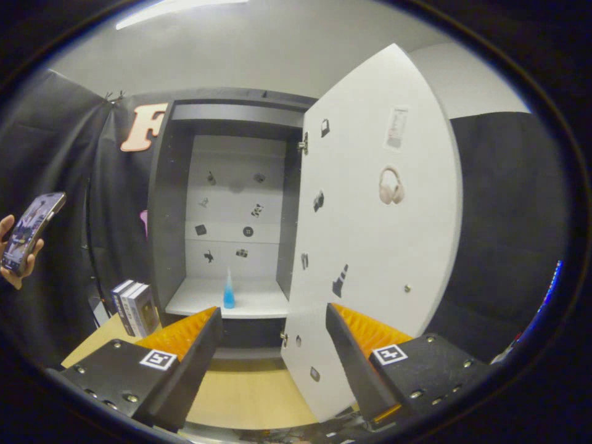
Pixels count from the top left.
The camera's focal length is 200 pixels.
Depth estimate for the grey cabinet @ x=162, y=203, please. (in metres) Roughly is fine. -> 0.43 m
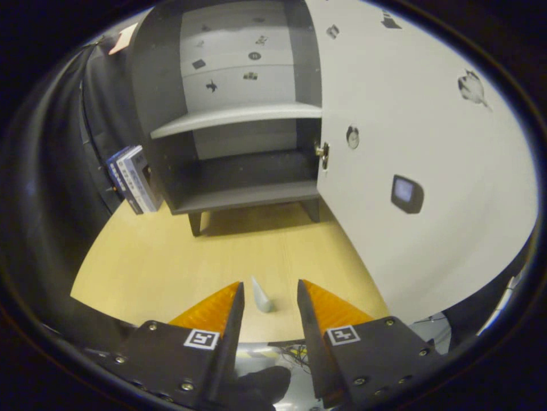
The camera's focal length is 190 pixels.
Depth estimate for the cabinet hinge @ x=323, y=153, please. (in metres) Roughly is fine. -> 0.33 m
